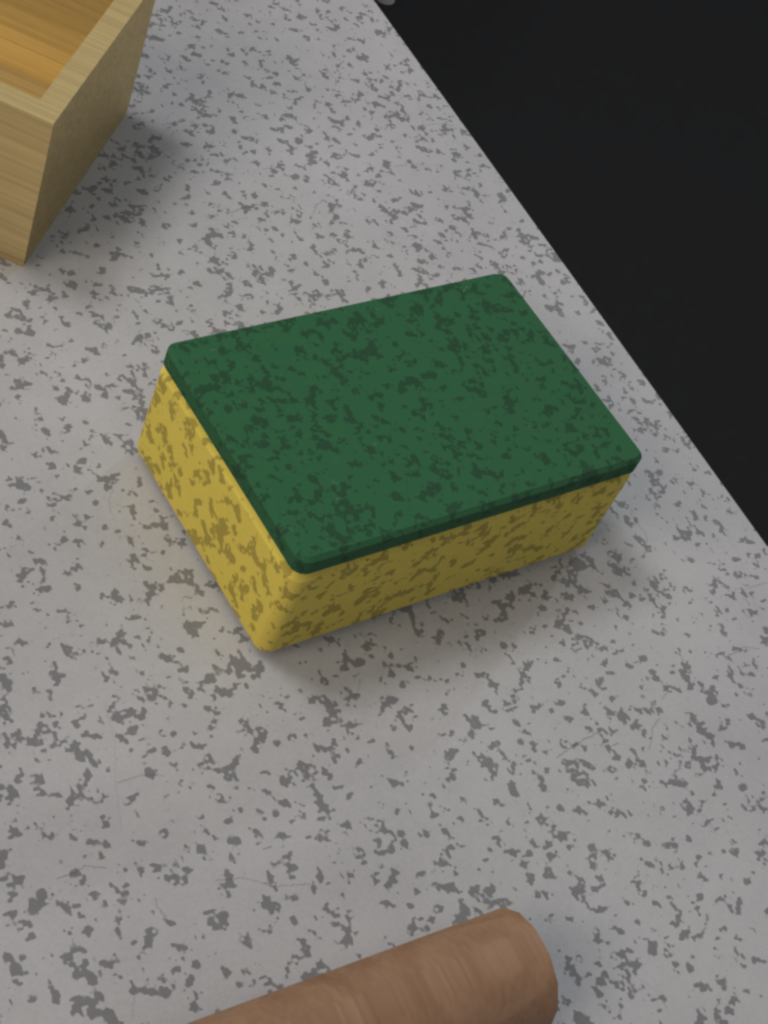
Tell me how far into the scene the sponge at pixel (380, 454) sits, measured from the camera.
About 15.2 inches.
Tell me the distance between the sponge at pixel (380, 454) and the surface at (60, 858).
About 4.4 inches.
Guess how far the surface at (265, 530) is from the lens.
About 14.6 inches.
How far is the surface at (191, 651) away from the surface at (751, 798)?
About 5.4 inches.
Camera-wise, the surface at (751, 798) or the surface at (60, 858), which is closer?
The surface at (60, 858).
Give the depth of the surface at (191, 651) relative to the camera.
About 15.0 inches.
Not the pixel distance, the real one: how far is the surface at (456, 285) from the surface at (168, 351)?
About 3.2 inches.
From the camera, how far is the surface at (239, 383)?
About 15.2 inches.
